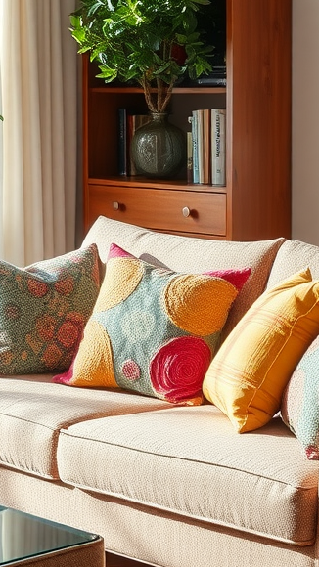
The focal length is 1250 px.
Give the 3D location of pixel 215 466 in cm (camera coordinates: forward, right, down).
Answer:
(287, 13, 42)

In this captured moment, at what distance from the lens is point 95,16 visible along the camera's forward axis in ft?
16.2

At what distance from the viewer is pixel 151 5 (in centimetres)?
465

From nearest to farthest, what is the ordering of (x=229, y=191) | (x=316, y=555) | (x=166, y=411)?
(x=316, y=555) → (x=166, y=411) → (x=229, y=191)

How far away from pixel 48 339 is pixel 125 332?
340 millimetres

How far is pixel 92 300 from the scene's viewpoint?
3846 millimetres

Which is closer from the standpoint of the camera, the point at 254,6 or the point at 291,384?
the point at 291,384

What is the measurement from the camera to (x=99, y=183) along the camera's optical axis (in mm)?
5244

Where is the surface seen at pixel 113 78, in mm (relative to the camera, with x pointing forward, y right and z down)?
(5030, -184, -828)

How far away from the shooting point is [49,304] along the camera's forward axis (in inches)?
149

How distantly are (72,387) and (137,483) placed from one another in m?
0.63

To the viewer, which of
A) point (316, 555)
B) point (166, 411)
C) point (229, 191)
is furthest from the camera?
point (229, 191)

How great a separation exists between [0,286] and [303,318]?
1052mm

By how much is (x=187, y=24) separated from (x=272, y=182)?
2.44ft

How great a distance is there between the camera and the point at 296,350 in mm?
3114

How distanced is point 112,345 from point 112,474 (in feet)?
1.78

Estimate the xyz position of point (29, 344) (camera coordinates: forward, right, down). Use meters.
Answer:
(3.75, -0.39, 0.18)

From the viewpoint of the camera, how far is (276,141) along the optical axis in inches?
196

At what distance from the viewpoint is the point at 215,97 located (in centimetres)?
525

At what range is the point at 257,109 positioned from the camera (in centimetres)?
489

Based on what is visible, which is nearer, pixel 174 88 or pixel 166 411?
pixel 166 411

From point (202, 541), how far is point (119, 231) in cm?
137

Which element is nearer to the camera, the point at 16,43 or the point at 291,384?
the point at 291,384
